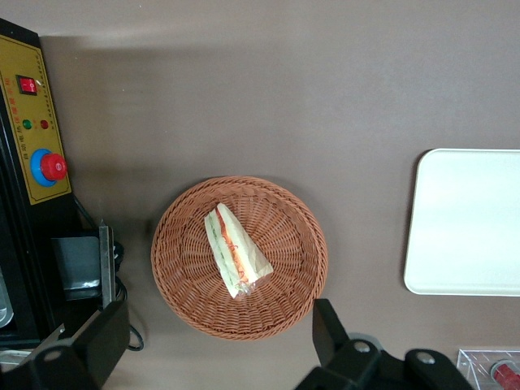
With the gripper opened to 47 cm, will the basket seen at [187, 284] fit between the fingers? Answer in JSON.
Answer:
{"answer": true}
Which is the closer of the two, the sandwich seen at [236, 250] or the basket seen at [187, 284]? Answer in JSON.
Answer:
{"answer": "sandwich"}
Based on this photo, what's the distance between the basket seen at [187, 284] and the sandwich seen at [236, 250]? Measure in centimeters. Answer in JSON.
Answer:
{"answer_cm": 16.1}
